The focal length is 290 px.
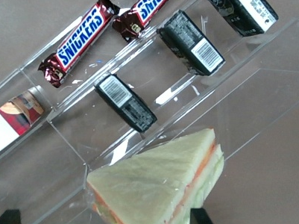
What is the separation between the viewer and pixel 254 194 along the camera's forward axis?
1.651 feet

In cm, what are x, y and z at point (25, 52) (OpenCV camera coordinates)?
(-18.4, -8.8, 41.2)

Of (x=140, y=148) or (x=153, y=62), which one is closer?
(x=140, y=148)

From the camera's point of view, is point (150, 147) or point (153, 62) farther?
point (153, 62)

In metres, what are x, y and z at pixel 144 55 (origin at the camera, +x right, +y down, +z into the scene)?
(-0.008, -0.084, 0.432)

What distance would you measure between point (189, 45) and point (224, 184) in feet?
0.919

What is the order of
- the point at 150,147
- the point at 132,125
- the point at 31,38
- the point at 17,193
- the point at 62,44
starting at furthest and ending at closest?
the point at 17,193
the point at 31,38
the point at 62,44
the point at 150,147
the point at 132,125

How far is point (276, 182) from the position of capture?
505 millimetres

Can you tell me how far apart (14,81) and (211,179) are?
31.1 centimetres

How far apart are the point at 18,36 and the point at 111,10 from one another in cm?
14.8

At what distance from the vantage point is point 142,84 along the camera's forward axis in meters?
0.440

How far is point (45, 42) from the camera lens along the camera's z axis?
41.4cm

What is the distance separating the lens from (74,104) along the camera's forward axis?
0.430 m

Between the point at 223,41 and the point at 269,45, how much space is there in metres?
0.065

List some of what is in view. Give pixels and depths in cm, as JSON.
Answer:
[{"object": "sandwich", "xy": [160, 194], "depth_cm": 23.8}]

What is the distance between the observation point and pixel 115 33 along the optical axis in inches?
16.35

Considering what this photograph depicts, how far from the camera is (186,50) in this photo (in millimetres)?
308

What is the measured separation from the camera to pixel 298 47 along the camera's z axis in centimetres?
44.1
